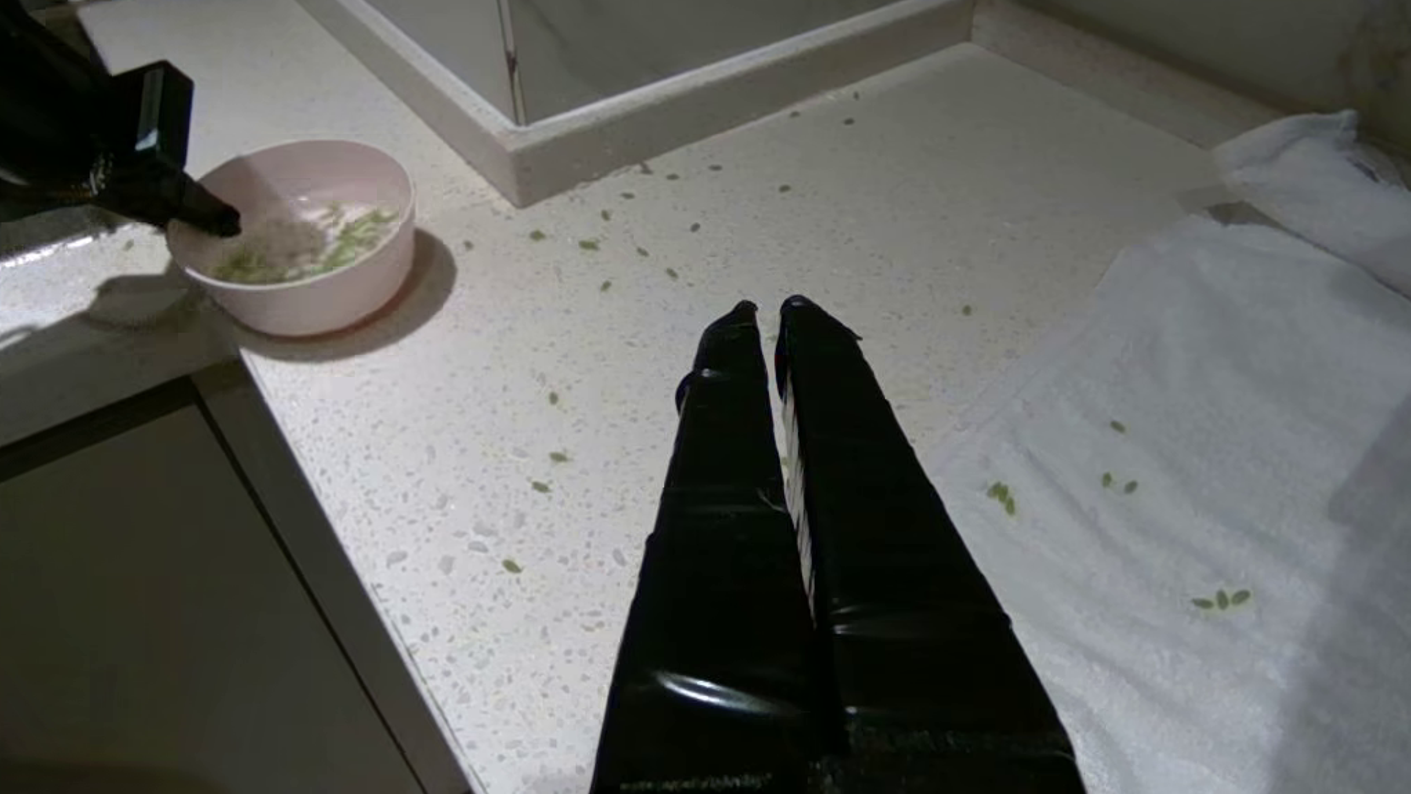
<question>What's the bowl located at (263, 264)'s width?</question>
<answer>roughly 11.7 cm</answer>
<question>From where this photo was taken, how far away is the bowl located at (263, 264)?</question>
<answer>roughly 47.9 cm</answer>
